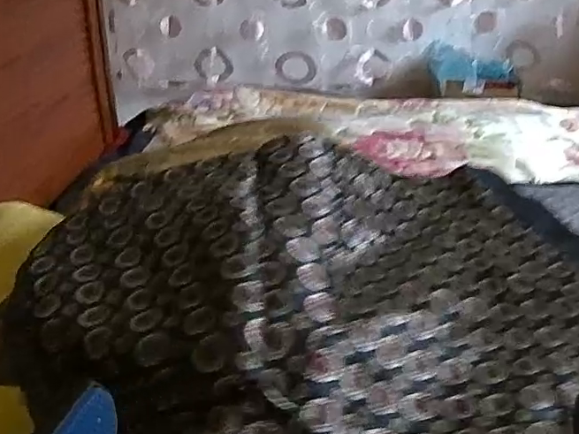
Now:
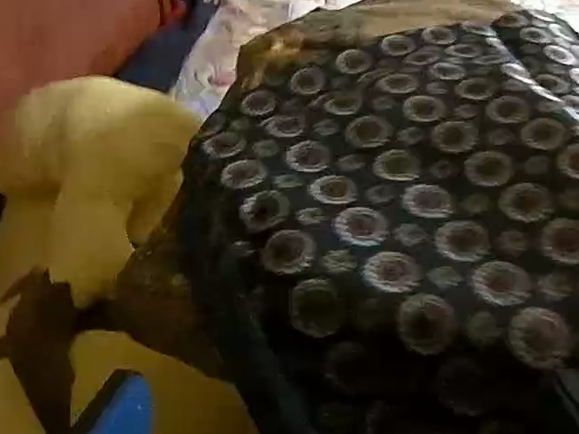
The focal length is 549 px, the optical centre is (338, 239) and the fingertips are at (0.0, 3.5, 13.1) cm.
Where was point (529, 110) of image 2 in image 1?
[218, 222]
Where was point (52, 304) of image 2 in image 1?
out of view
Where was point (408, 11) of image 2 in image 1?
[209, 145]
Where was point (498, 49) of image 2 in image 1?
[243, 170]
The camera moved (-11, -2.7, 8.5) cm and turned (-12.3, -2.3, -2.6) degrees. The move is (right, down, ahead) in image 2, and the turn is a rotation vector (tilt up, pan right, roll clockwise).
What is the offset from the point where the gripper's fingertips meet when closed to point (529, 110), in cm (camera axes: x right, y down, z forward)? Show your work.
Match in image 1: (218, 222)
Lens distortion: noticeable, but triangulation still works here
Corrected for the turn = (218, 222) rotated by (12.3, 2.3, 2.6) degrees = (241, 97)
Parallax in x = 241 − 529 = -288 px
Pixels from centre = 241 − 338 = -97 px
Depth = (focal length × move right − pixels from centre × move ahead) ÷ parallax = (549 × (-11) − (-97) × 8.5) ÷ (-288) = (-6039 − (-824.5)) ÷ (-288) = -5214.5 ÷ (-288) = 18.1 cm
Right of the camera ≈ 6.7 cm
Down from the camera ≈ -4.5 cm
From the fingertips = (right, down, depth) − fingertips = (6.7, -4.5, 18.1) − (0.0, 3.5, 13.1) = (6.7, -8.0, 5.0) cm
Between the fingers? no
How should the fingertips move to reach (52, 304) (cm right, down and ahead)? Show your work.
Match in image 1: out of view, so can't triangulate
Depth ≈ 26.8 cm
Right of the camera ≈ -15.6 cm
Down from the camera ≈ 3.6 cm
From the fingertips = (right, down, depth) − fingertips = (-15.6, 3.6, 26.8) − (0.0, 3.5, 13.1) = (-15.6, 0.1, 13.7) cm
Between the fingers? no
